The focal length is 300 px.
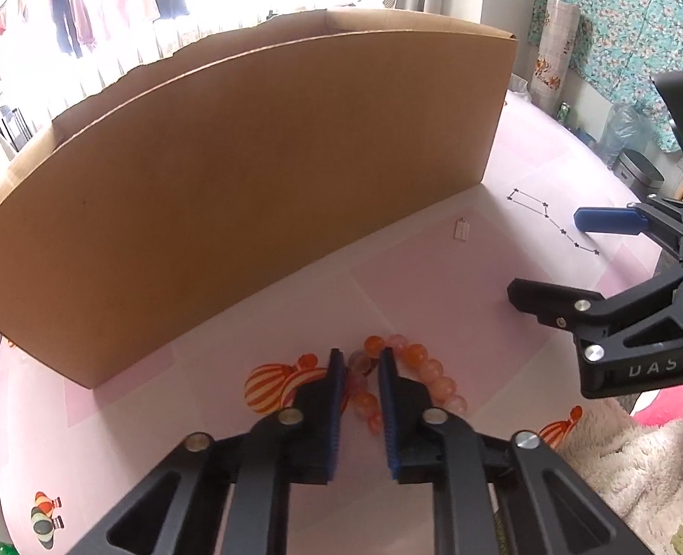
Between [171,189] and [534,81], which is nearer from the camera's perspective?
[171,189]

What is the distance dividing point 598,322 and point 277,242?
5.41 inches

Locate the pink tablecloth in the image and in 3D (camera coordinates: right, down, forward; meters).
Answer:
(269, 331), at (-0.033, 0.024, 0.132)

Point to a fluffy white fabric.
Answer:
(626, 463)

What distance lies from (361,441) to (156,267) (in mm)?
101

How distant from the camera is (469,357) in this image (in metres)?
0.12

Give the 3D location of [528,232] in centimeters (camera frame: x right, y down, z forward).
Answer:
(11.6, -2.9, 16.1)

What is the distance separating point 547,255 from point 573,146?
0.685ft

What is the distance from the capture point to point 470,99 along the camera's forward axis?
4.63 inches

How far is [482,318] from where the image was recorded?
0.13 m

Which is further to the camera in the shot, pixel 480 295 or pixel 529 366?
pixel 480 295

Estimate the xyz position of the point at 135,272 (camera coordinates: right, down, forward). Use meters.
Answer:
(-0.076, -0.003, 0.092)

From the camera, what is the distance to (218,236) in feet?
0.34

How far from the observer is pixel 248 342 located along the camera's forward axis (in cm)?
12.9

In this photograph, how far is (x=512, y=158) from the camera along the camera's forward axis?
21.0 cm

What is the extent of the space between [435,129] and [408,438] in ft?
0.41

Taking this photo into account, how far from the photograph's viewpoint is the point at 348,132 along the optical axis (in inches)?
4.00

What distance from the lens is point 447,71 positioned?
0.322ft
